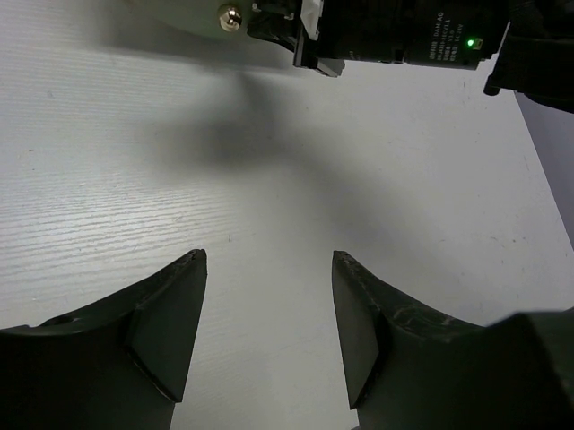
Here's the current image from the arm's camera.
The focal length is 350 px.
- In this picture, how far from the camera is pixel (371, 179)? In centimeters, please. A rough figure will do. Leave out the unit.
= 43
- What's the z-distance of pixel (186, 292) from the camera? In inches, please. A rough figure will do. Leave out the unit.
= 5
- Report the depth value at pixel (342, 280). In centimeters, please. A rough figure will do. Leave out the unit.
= 12
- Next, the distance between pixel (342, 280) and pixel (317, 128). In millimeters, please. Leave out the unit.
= 318
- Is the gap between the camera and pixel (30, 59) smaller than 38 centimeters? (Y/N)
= Y.
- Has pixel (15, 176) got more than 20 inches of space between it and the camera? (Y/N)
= N.
